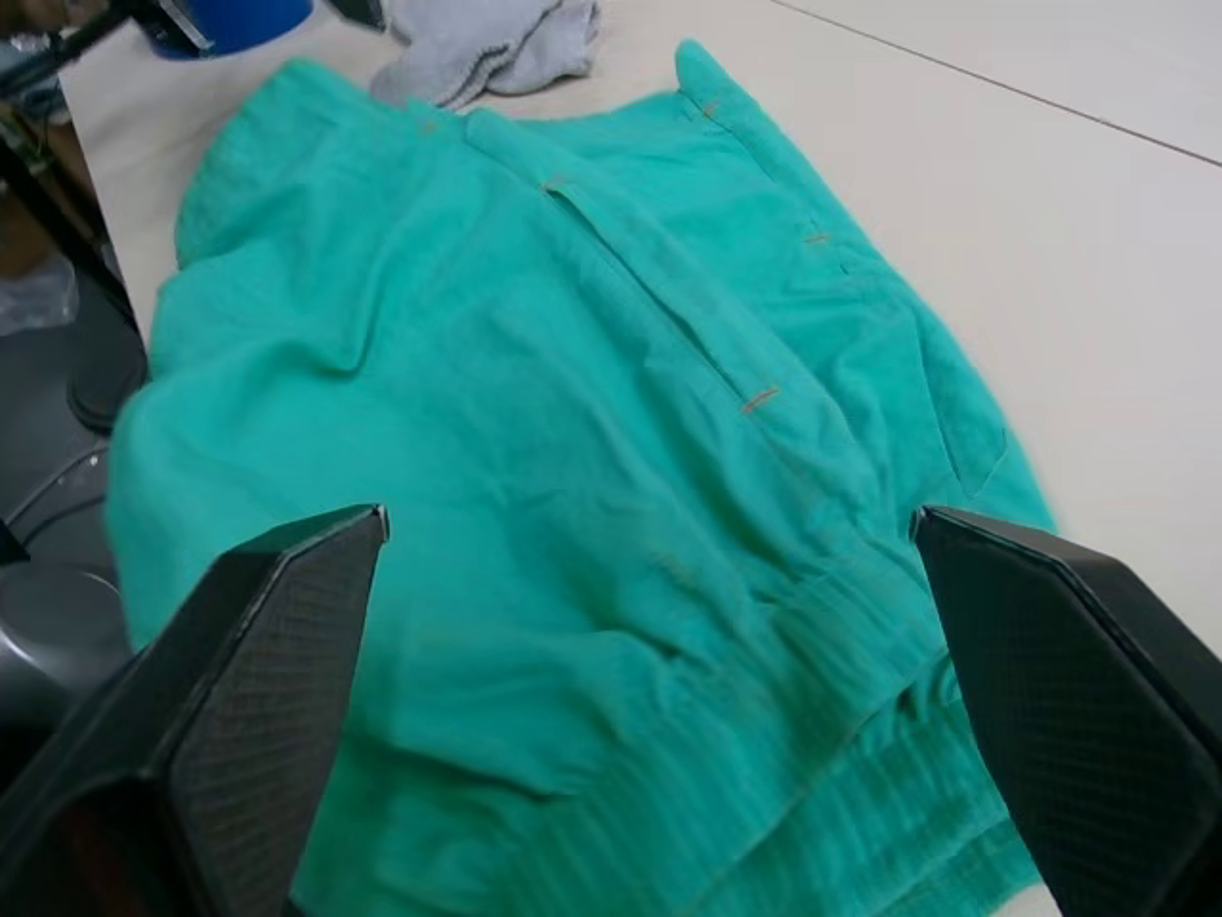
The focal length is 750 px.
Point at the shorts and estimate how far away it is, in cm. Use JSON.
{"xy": [571, 480], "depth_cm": 19.4}
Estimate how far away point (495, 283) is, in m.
0.259
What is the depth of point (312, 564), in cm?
7.9
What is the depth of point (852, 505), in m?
0.170
